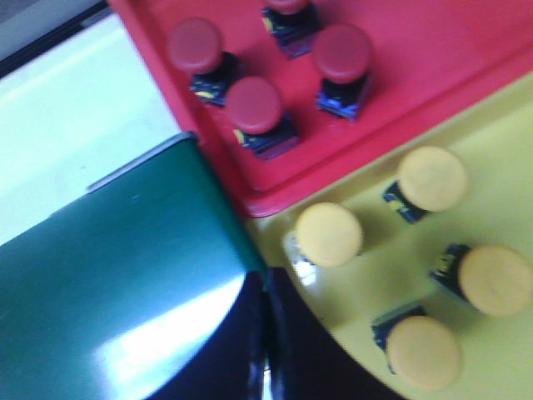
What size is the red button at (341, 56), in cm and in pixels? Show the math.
Actual size ~ 3.6 cm
Edge pixels: (341, 25), (341, 83)
Apparent size = 83 - 25 = 58 px
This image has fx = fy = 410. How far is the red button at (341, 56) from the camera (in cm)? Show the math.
Depth = focal length * actual size / apparent size = 410 * 3.6 / 58 = 25.4 cm
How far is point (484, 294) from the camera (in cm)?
22.2
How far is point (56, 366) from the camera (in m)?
0.256
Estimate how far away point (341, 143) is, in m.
0.322
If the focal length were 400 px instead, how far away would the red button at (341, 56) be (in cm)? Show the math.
Depth = focal length * actual size / apparent size = 400 * 3.6 / 58 = 24.8 cm
